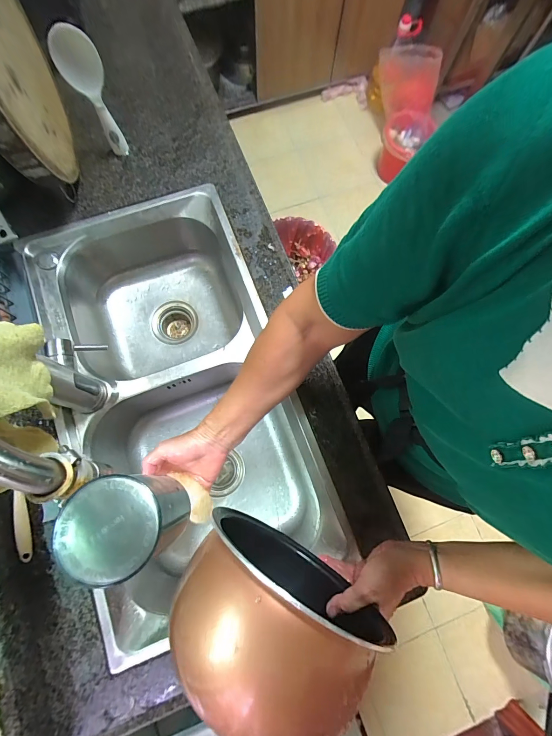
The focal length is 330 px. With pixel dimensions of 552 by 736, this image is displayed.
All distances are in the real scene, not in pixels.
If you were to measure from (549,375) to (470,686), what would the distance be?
62.64 inches

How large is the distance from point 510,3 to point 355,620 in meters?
2.40

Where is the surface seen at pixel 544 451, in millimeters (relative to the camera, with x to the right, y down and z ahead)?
(184, 57, 225)

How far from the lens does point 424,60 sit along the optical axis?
148.9 centimetres

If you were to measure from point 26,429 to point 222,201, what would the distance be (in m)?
0.57

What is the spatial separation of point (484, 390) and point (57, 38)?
808 mm

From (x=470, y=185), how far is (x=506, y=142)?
2.3 cm

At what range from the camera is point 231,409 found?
459 millimetres

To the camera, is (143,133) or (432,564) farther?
(143,133)

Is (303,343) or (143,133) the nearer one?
(303,343)

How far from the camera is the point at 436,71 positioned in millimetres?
1568

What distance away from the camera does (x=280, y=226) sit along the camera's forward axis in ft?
2.42

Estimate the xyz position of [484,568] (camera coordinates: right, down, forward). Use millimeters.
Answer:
(235, 227, 372)

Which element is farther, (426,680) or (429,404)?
(426,680)

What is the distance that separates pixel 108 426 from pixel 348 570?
52.9cm

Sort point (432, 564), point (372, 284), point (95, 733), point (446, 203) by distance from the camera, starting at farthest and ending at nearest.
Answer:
point (95, 733) > point (432, 564) > point (372, 284) > point (446, 203)

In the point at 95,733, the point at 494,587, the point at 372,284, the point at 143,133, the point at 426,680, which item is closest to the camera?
the point at 372,284

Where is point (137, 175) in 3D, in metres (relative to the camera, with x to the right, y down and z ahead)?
(-0.296, -0.411, 0.702)

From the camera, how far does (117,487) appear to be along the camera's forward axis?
19.9 centimetres

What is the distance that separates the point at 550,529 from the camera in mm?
232

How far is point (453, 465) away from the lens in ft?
1.09

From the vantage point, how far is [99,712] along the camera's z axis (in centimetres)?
46.2

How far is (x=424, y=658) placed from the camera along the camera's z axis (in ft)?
3.92
